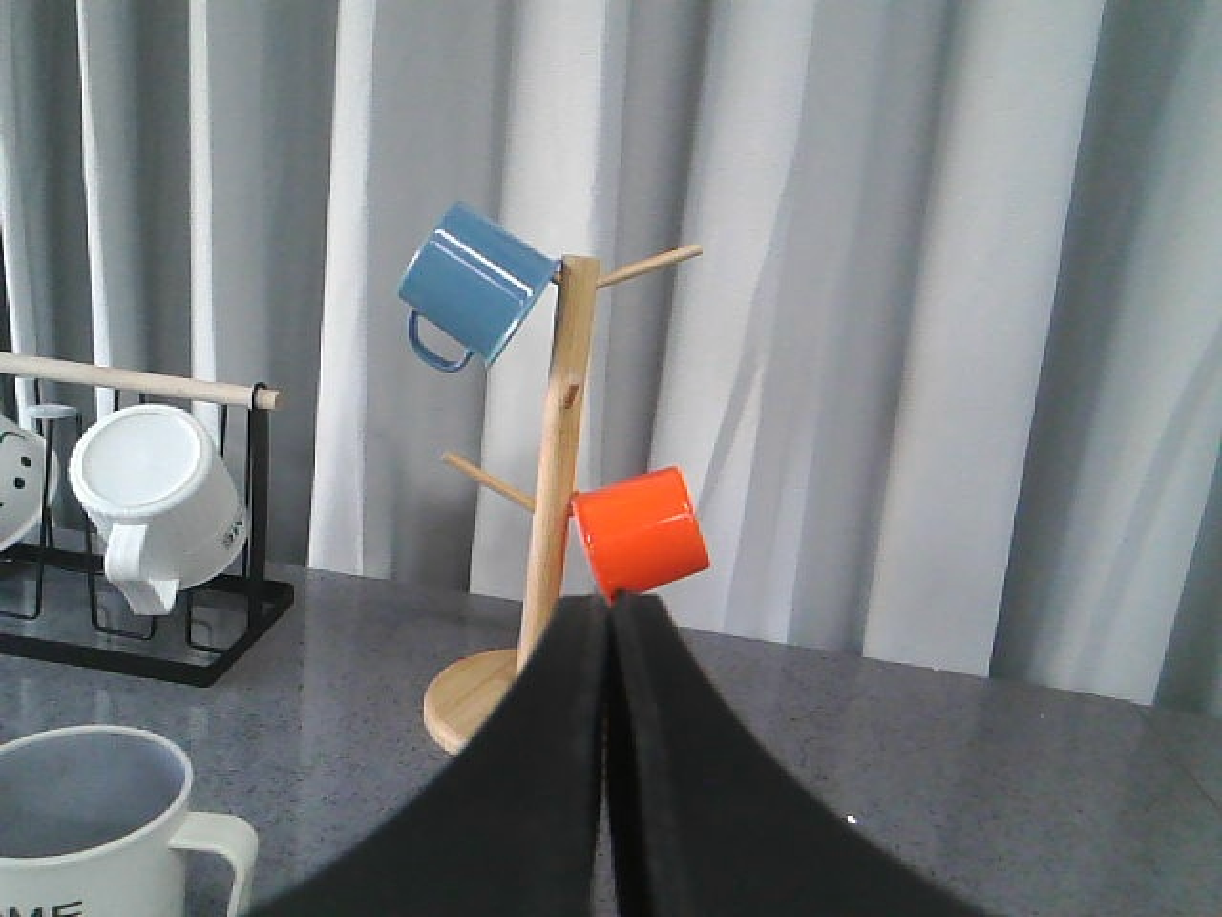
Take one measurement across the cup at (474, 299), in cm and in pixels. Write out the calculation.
True size ≈ 6.7 cm
Opposite edges: (413, 256), (516, 329)
Size in the image = √((516 − 413)² + (329 − 256)²) = 126 px
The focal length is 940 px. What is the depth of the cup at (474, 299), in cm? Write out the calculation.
Distance from the camera = focal length × true size / size in the image = 940 × 6.7 / 126 = 50.0 cm
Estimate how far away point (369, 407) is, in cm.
73.2
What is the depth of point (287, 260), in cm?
74.9
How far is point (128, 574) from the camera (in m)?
0.529
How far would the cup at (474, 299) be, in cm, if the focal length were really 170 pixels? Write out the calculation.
Distance from the camera = focal length × true size / size in the image = 170 × 6.7 / 126 = 9.0 cm
